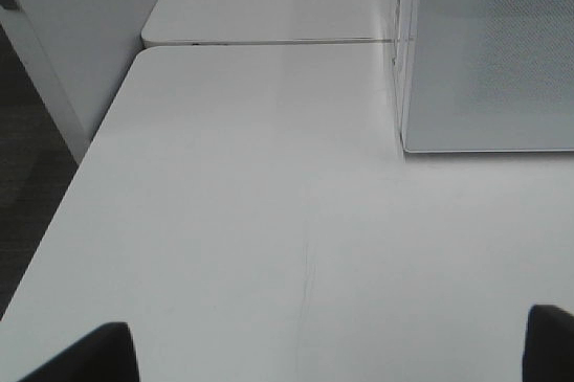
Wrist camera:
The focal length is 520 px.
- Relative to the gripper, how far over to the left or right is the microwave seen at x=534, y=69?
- Right 18.4 cm
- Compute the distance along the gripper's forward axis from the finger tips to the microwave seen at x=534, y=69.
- 37.7 cm
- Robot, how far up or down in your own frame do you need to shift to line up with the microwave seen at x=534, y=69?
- Up 3.7 cm
